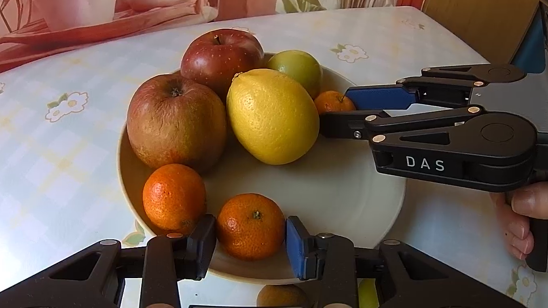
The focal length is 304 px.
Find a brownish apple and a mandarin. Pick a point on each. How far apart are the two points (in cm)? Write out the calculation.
Brownish apple: at (176, 122), depth ≈ 16.3 cm
Mandarin: at (251, 227), depth ≈ 14.2 cm
Gap in the image plane ≈ 6.6 cm
Depth gap = 16.3 − 14.2 = 2.1 cm
Straight-line distance = √(gap in the image plane² + depth gap²) = √(6.6² + 2.1²) = 6.9 cm
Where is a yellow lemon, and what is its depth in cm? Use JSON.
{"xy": [272, 116], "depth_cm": 17.1}
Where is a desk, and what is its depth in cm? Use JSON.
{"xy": [32, 140], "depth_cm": 21.6}
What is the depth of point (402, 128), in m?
0.149
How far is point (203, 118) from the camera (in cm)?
17.0
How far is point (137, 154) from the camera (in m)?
0.178
